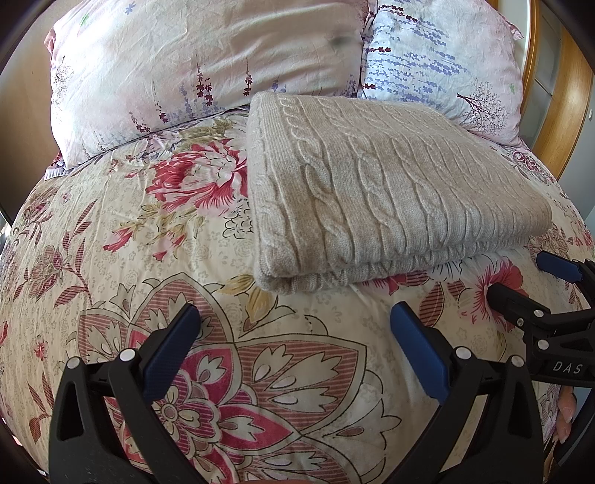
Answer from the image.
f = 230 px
**Please tell me the depth of point (296, 57) as seen from the camera. Tell me briefly.**
The camera's distance to point (296, 57) comes out to 22.0 cm.

**Please tell me the depth of point (279, 257) as seen from the camera. Tell me briefly.**
The camera's distance to point (279, 257) comes out to 9.4 cm.

**Please tell me the depth of point (164, 408) as seen from the camera. Tell me briefly.**
The camera's distance to point (164, 408) comes out to 7.8 cm.

**Please tell me the depth of point (181, 274) as seen from the camera. Tell me briefly.**
The camera's distance to point (181, 274) comes out to 12.5 cm.

